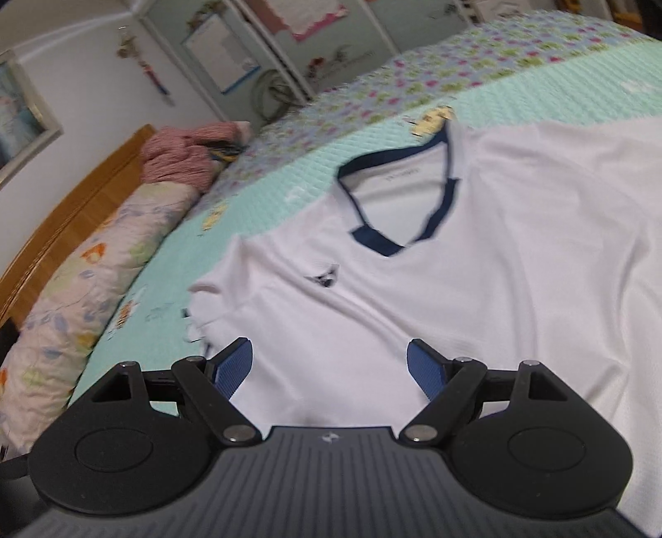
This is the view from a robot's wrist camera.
[request] So how far away from us is the mint quilted bed at pixel (290, 182) in this picture?
[reply] Around 567 millimeters
[request] So how far away from us is the navy V-neck collar at pixel (439, 199) in this picture?
[reply] Around 259 millimeters
[request] So how far away from us is point (156, 41) in this picture?
[reply] Around 1715 millimeters
